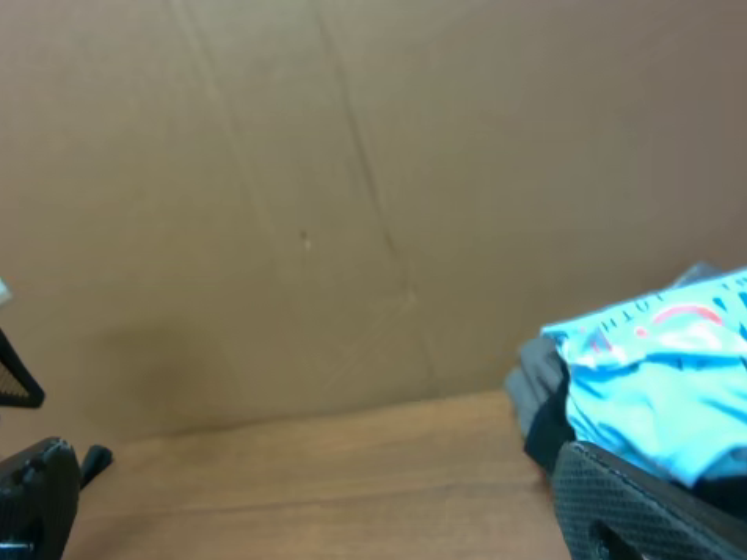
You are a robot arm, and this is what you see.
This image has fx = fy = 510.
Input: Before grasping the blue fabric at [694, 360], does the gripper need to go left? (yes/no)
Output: no
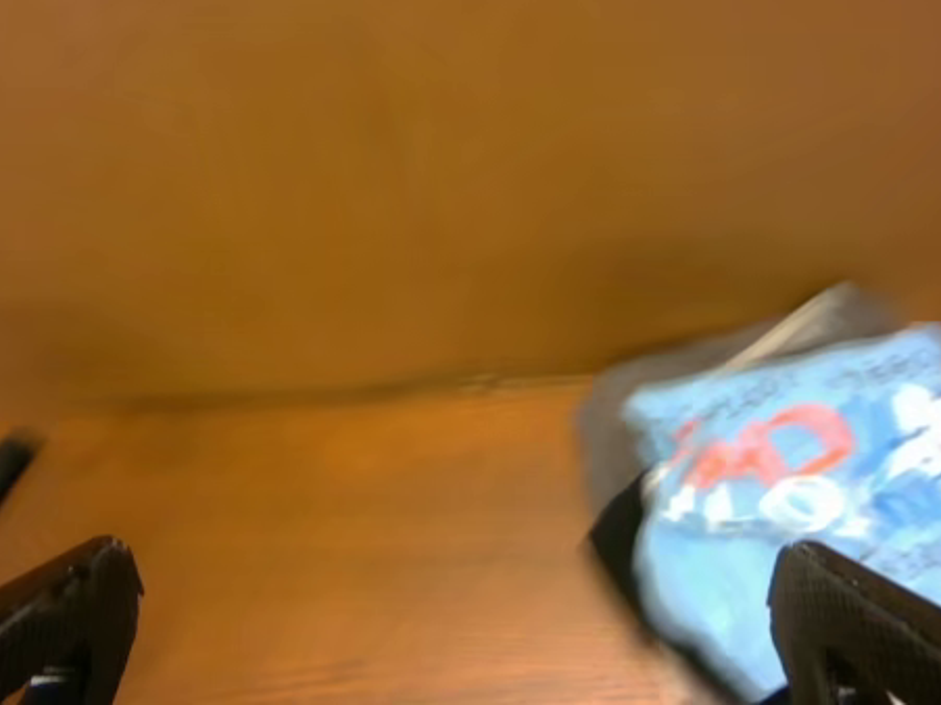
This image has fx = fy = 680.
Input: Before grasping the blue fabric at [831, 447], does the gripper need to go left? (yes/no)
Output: no
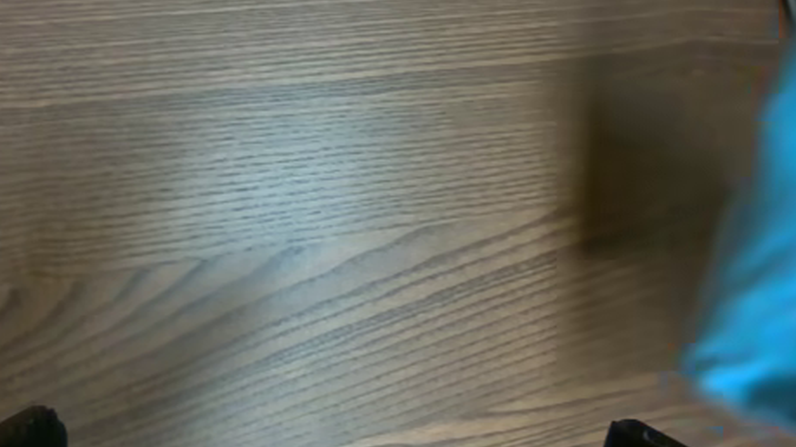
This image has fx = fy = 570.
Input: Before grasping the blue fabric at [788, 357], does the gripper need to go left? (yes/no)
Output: no
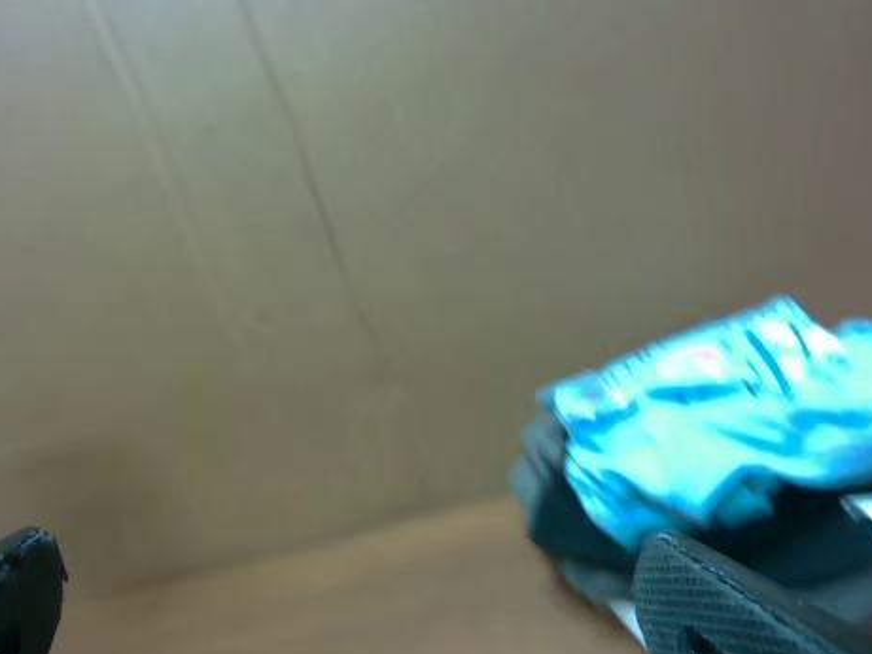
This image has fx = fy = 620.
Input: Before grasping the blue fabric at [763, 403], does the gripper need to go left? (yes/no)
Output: no
